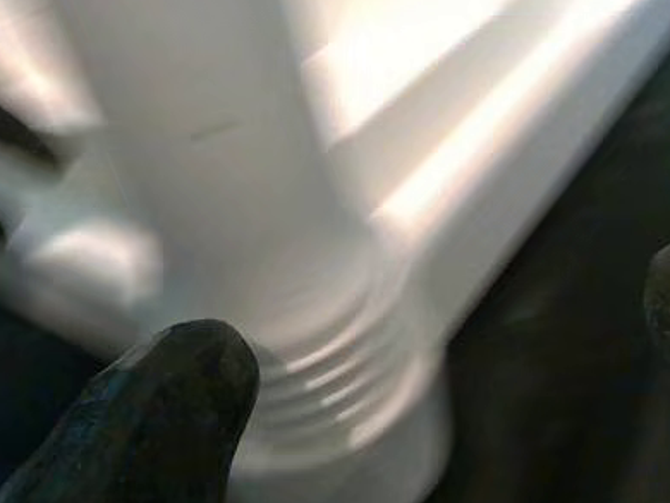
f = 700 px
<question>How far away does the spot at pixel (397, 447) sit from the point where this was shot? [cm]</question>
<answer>14.7 cm</answer>
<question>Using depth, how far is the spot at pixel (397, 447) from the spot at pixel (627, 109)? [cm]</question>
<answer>19.6 cm</answer>
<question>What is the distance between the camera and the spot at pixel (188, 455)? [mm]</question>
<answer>78 mm</answer>
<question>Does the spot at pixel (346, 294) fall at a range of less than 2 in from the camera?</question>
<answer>no</answer>
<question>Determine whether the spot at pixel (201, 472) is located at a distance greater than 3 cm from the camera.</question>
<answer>yes</answer>
